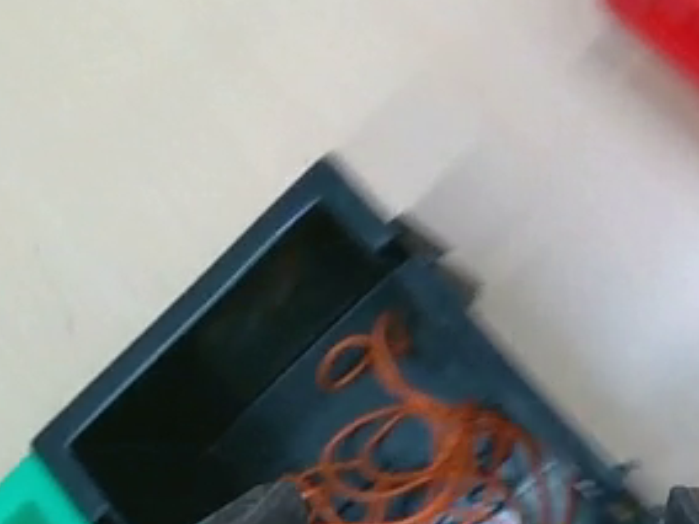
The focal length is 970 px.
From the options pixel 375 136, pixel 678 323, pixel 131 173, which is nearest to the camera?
pixel 678 323

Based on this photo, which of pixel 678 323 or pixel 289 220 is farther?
pixel 678 323

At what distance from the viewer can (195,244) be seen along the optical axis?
0.37 metres

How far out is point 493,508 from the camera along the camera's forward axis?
308mm

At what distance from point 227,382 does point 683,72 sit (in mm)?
179

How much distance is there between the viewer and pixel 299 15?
367mm

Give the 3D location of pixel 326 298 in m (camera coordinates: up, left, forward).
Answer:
(-0.012, 0.007, 0.319)

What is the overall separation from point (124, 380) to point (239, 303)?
0.125 feet

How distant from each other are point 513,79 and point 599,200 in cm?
5.2

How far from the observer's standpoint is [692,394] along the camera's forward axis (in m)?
0.30

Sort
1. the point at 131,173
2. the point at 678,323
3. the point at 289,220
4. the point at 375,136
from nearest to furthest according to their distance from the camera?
1. the point at 289,220
2. the point at 678,323
3. the point at 375,136
4. the point at 131,173

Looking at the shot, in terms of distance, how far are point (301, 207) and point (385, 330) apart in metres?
0.08

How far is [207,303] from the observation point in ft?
0.90

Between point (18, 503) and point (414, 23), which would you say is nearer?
point (18, 503)

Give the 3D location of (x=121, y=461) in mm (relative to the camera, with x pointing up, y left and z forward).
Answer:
(-60, 67, 295)

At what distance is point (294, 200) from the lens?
27.1 cm

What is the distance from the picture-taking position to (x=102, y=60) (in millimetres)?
395

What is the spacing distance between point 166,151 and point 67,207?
45 millimetres

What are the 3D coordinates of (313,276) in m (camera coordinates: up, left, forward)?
(-0.005, 0.010, 0.301)

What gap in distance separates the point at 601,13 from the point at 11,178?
0.23 meters

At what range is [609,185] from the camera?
31.6cm

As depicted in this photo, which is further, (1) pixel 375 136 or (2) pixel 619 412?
(1) pixel 375 136

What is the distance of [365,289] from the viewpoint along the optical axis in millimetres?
336
